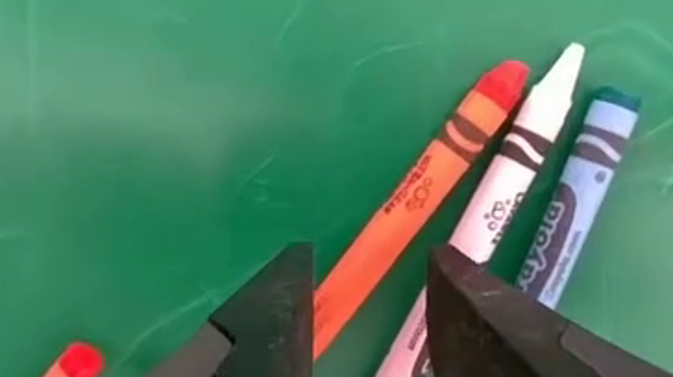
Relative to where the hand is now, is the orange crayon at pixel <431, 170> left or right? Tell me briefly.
Confirmed: right.

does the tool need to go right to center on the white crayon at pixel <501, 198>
yes

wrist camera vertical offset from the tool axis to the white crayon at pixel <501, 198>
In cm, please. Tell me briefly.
Moving 1.2 centimeters up aligns it.

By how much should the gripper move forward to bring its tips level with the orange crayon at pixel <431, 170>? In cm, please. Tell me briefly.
1.3 centimeters.

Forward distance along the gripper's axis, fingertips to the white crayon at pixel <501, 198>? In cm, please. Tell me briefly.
That'd be 1.0 centimeters.

